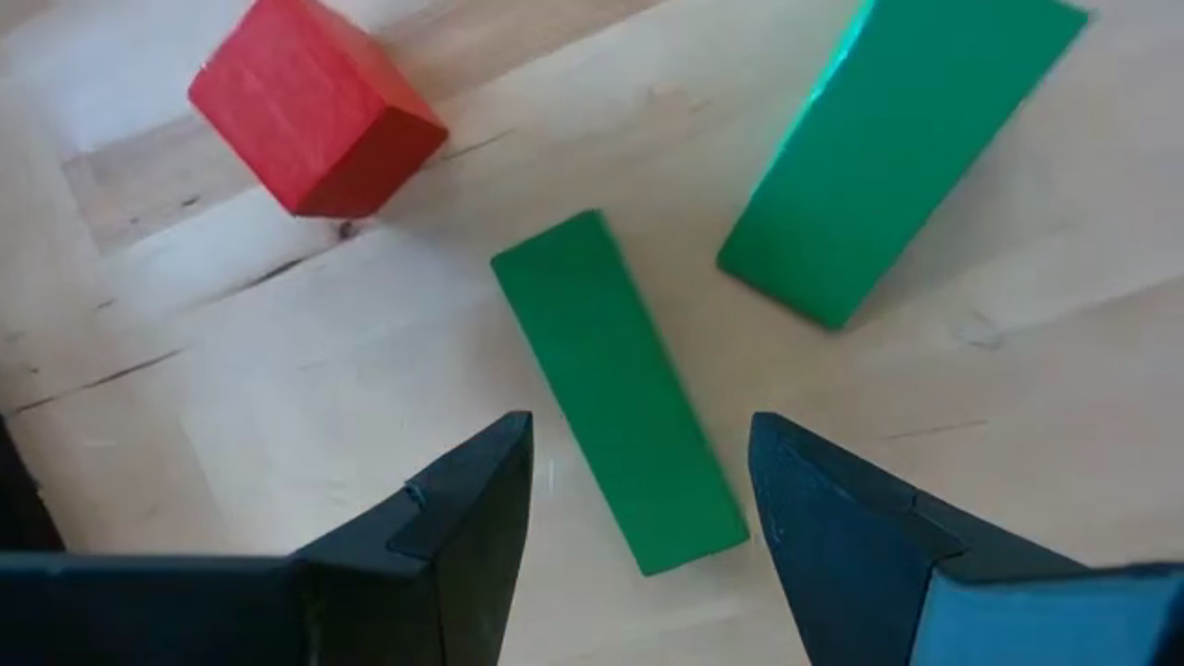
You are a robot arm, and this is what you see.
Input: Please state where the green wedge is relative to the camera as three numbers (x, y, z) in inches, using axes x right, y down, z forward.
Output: (2.0, -1.3, 4.1)
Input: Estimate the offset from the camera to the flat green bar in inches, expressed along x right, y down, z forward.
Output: (0.2, 0.4, 4.9)
